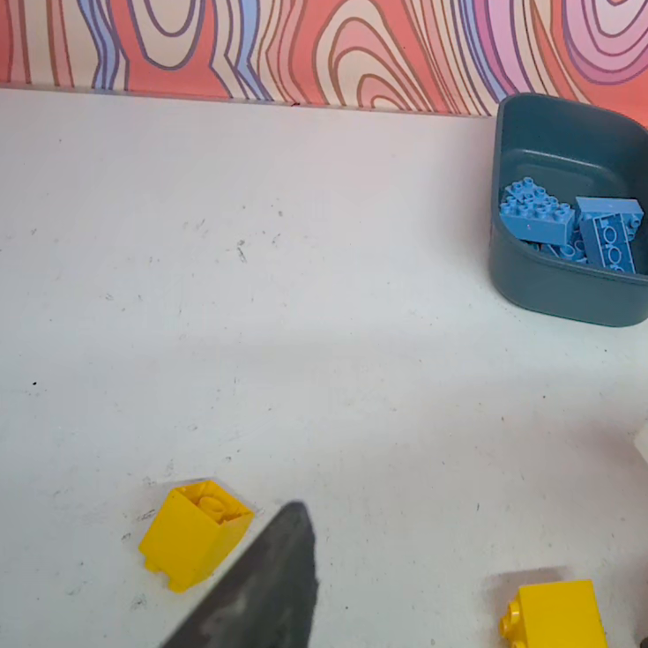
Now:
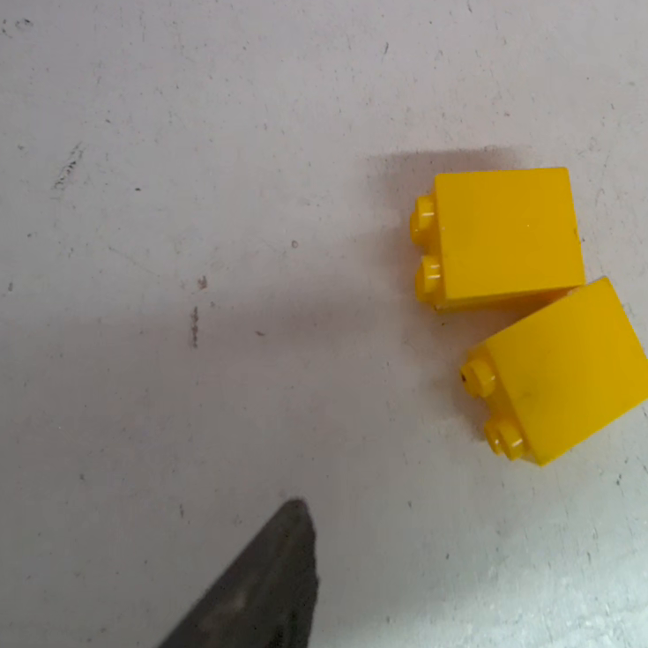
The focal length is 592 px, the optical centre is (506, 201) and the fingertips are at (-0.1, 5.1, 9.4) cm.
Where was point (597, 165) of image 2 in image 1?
[608, 577]
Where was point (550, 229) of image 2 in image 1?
[586, 620]
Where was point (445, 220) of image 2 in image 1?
[527, 616]
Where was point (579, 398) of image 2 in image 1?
out of view
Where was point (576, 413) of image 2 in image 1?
out of view
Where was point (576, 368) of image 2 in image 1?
out of view
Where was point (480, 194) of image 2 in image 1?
[545, 598]
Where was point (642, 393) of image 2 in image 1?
out of view
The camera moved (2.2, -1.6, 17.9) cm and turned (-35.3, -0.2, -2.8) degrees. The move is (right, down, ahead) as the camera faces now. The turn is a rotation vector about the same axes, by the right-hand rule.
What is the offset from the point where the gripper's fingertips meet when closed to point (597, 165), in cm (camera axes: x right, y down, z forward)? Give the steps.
Same point in image 1: (608, 577)
Lens distortion: small, but non-square pixels can throw off triangulation
Depth ≈ 20.5 cm
Right of the camera = (x - centre x) · depth / focal length = (597 - 506) · 20.5 / 592 = 3.2 cm
Down from the camera = (y - centre y) · depth / focal length = (165 - 201) · 20.5 / 592 = -1.2 cm
Offset = (right, down, depth) - fingertips = (3.2, -1.2, 20.5) - (-0.1, 5.1, 9.4) = (3.3, -6.3, 11.1) cm
Between the fingers? no
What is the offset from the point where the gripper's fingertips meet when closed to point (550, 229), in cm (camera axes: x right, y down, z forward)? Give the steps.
Same point in image 1: (586, 620)
Lens distortion: small, but non-square pixels can throw off triangulation
Depth ≈ 16.3 cm
Right of the camera = (x - centre x) · depth / focal length = (550 - 506) · 16.3 / 592 = 1.2 cm
Down from the camera = (y - centre y) · depth / focal length = (229 - 201) · 16.3 / 592 = 0.8 cm
Offset = (right, down, depth) - fingertips = (1.2, 0.8, 16.3) - (-0.1, 5.1, 9.4) = (1.3, -4.3, 6.9) cm
Between the fingers? no
